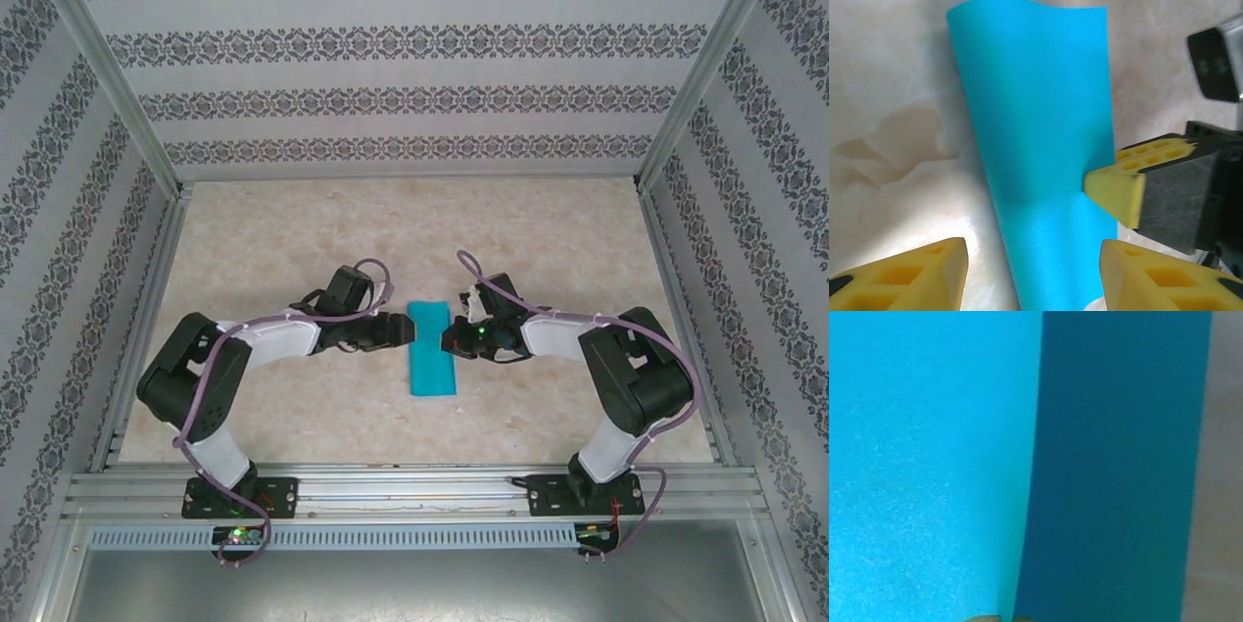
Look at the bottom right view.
Operator: Distance of the surface at (1239, 545) from the lens?
Options: 0.28m | 0.08m | 0.15m | 0.53m
Robot: 0.08m
Operator: Distance between the surface at (1104, 488) and the surface at (1097, 553) please
Round it.
Robot: 0.01m
Operator: Is the surface at (1234, 525) less than 0.16m away from where the picture was taken?
Options: Yes | No
Robot: Yes
